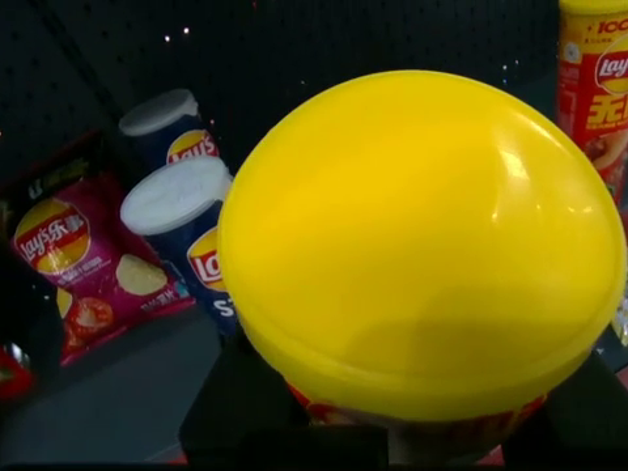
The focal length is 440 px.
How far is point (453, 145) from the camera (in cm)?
7.7
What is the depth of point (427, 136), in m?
0.079
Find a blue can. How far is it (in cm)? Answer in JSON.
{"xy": [161, 123], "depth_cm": 38.4}
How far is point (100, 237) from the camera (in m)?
0.466
